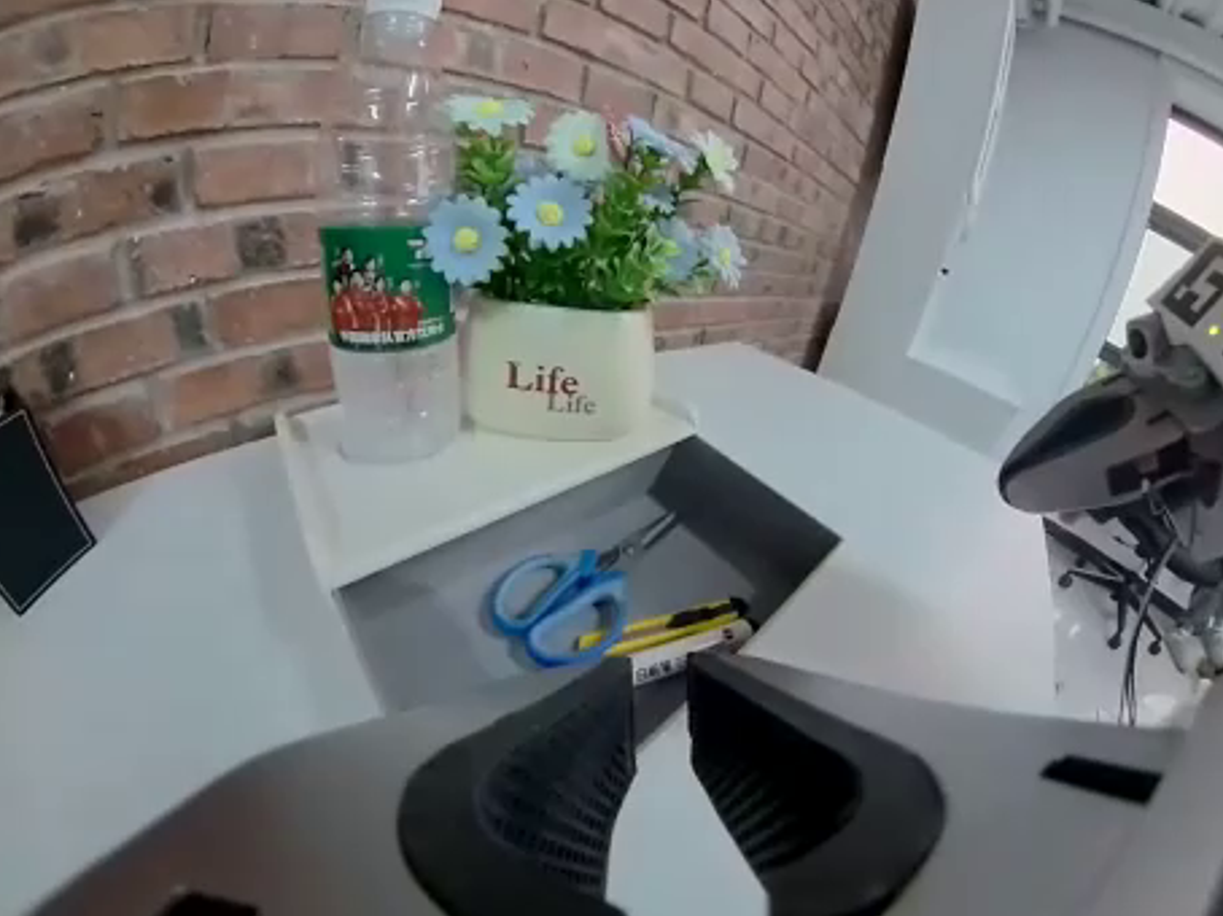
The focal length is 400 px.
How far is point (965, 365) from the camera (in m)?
1.659
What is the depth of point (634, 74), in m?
0.395
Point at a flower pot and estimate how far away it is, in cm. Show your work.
Position in the image: (558, 367)
Edges: (551, 441), (563, 307)
Span in the image = sqrt((563 - 551)**2 + (441 - 307)**2) = 135 px
Actual span ~ 7.6 cm
Distance = focal length * actual span / span in the image = 400 * 7.6 / 135 = 22.5 cm
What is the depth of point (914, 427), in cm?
58.9
